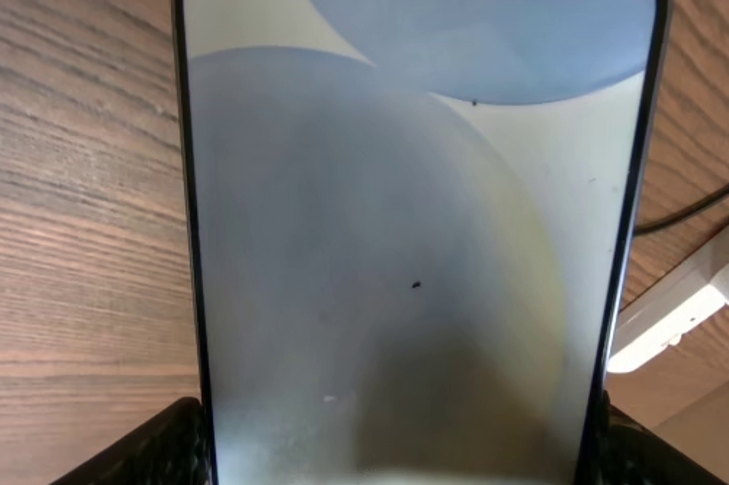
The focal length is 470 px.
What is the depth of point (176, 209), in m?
0.174
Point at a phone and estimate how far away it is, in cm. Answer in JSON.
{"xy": [413, 128], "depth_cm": 7.4}
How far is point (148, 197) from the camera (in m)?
0.167
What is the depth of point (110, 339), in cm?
21.1
